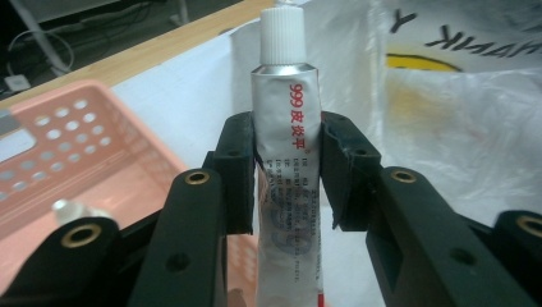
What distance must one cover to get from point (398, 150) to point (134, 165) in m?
0.280

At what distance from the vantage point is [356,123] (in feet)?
1.078

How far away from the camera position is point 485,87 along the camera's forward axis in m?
0.372

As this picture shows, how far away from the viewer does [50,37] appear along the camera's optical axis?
4.956 feet

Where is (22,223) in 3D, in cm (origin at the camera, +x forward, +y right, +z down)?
(24.0, -21.6, 6.0)

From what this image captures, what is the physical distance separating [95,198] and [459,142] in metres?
0.389

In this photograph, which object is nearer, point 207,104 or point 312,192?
point 312,192

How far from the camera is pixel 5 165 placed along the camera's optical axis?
0.732 ft

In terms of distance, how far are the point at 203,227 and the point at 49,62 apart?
1.791m

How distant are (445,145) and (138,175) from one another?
0.334 meters

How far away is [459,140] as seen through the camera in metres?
0.320

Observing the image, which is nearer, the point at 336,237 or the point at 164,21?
the point at 336,237

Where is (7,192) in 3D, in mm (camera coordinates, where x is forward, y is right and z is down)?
(233, -223, 33)

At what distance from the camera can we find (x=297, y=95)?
0.269 ft

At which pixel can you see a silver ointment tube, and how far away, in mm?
(285,96), 82 mm

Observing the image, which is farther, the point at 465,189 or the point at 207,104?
the point at 207,104

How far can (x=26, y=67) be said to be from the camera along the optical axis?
136.4 centimetres

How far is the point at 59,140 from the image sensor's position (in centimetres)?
24.1
